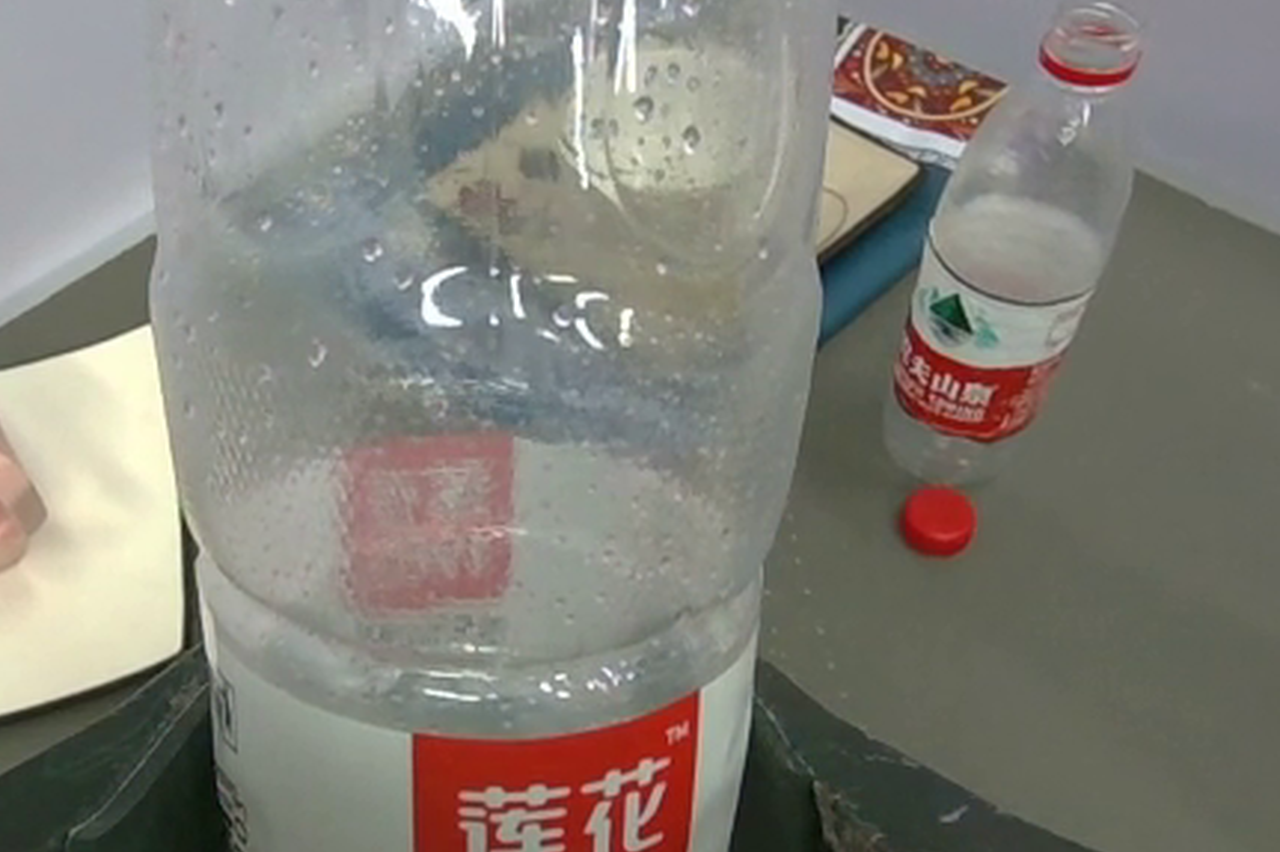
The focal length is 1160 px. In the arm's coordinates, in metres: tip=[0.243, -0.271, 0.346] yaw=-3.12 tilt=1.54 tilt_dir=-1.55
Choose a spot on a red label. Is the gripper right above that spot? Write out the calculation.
Red label: pixel (550, 838)
Going straight down, the gripper lands at: (477, 647)
Error right in the picture ≈ 0.010 m
Error up in the picture ≈ -0.042 m
Picture right, in the arm's axes = (cos(yaw), sin(yaw)) = (cos(-3.12), sin(-3.12)) = (-1.000, -0.022)
Picture up, in the arm's axes = (-sin(yaw), cos(yaw)) = (0.022, -1.000)
Move = error right × picture right + error up × picture up = 0.010 × (-1.000, -0.022) + (-0.042) × (0.022, -1.000) = (-0.011, 0.042) m
Goal = tip + move = (0.243, -0.271) + (-0.011, 0.042) = (0.232, -0.229) m
Length of the move = √((-0.011)² + 0.042²) = 0.043 m
Lined up (within 0.02 m)? 0.043 ≥ 0.02, so no
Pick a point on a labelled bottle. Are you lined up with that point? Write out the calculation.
Labelled bottle: pixel (1026, 227)
Going straight down, the gripper lands at: (477, 647)
Error right in the picture ≈ 0.188 m
Error up in the picture ≈ 0.266 m
Picture right, in the arm's axes = (cos(yaw), sin(yaw)) = (cos(-3.12), sin(-3.12)) = (-1.000, -0.022)
Picture up, in the arm's axes = (-sin(yaw), cos(yaw)) = (0.022, -1.000)
Move = error right × picture right + error up × picture up = 0.188 × (-1.000, -0.022) + 0.266 × (0.022, -1.000) = (-0.182, -0.270) m
Goal = tip + move = (0.243, -0.271) + (-0.182, -0.270) = (0.061, -0.541) m
Length of the move = √((-0.182)² + (-0.270)²) = 0.326 m
Lined up (within 0.02 m)? 0.326 ≥ 0.02, so no
